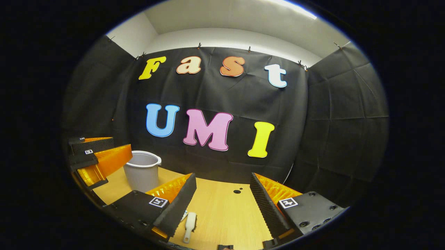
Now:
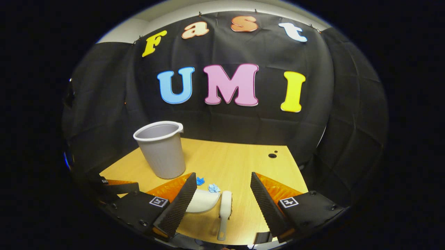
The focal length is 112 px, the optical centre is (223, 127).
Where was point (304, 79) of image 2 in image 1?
[272, 128]
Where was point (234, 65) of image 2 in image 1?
[213, 112]
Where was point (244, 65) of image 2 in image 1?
[221, 113]
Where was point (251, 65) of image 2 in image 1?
[227, 114]
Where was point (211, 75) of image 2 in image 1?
[192, 119]
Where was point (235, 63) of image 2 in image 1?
[213, 110]
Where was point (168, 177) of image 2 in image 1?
hidden
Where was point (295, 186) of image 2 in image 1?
[254, 218]
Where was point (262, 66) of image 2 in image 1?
[236, 115]
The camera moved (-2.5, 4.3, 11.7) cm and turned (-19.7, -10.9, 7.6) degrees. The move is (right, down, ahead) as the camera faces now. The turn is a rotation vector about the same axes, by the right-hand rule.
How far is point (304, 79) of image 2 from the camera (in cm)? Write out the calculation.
Same point in image 1: (272, 128)
Lens distortion: too large to triangulate
Depth by eye ≈ 46.3 cm
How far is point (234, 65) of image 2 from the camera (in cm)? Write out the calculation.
Same point in image 1: (213, 112)
Lens distortion: too large to triangulate
Depth by eye ≈ 51.6 cm
